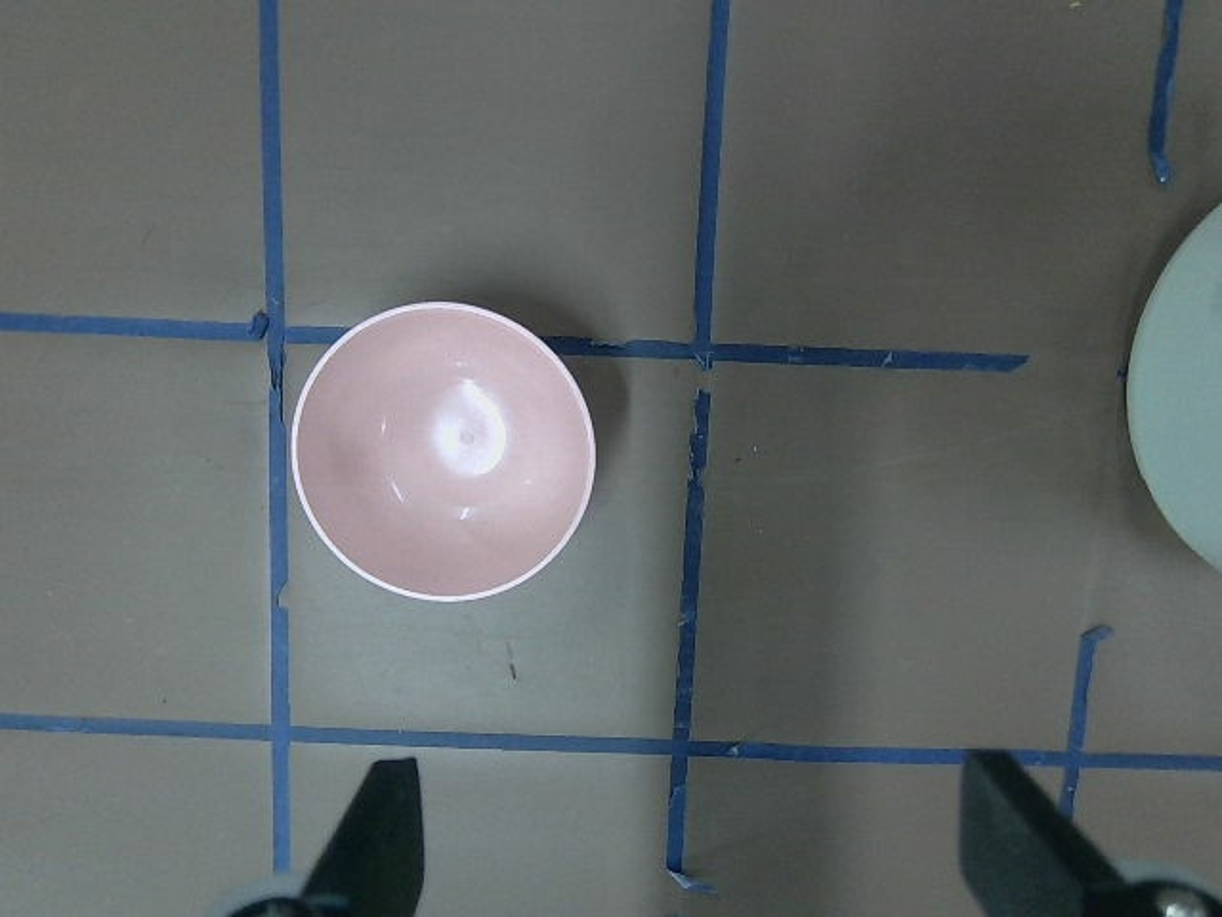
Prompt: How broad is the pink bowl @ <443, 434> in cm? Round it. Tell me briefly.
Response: Roughly 15 centimetres.

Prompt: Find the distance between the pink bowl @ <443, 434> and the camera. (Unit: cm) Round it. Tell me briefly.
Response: I'd say 50 centimetres.

